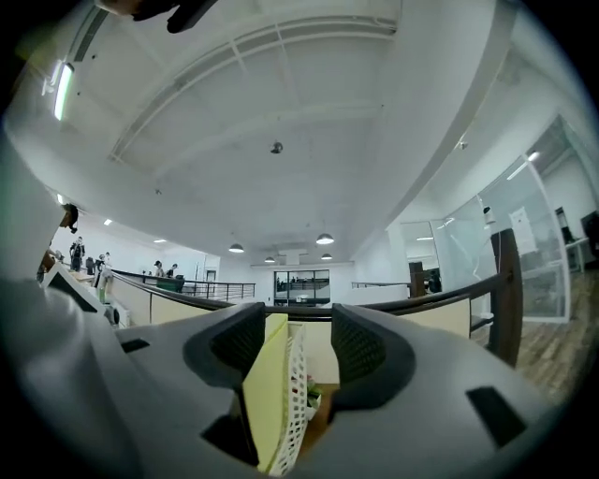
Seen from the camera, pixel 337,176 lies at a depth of 316 centimeters.
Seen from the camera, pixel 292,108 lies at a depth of 173 centimeters.
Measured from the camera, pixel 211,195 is 364 centimeters away.
